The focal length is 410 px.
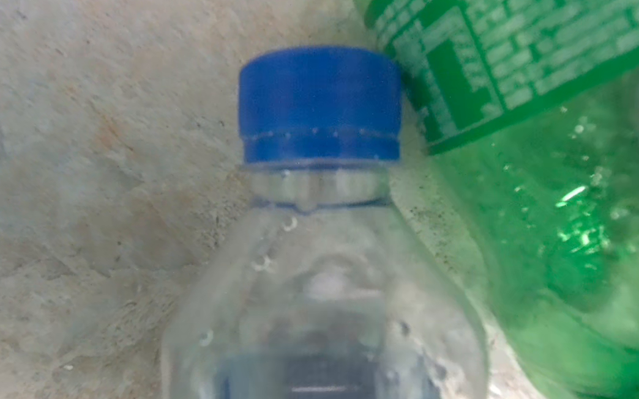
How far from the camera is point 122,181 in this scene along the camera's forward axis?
0.117 meters

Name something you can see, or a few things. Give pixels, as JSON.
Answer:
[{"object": "clear blue-capped bottle", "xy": [322, 279]}]

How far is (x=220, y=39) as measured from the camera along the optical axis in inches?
4.59

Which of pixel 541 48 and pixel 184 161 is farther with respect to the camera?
pixel 184 161

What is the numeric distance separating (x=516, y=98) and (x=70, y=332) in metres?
0.126

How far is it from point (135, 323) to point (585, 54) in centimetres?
12.1

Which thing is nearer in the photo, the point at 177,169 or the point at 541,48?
the point at 541,48

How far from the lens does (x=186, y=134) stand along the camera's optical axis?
117 mm

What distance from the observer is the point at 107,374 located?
4.68 inches

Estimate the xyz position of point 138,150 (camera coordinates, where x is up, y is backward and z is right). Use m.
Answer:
(0.013, -0.117, -0.051)

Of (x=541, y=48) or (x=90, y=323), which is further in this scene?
(x=90, y=323)

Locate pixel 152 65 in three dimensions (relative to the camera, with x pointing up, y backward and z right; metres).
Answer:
(0.035, -0.116, -0.047)

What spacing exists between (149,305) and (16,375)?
0.142 feet

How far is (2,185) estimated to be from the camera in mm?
116

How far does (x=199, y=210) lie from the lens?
0.387 ft

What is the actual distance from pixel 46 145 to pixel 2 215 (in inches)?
0.89

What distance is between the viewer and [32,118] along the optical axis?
0.116m

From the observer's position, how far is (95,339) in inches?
4.66
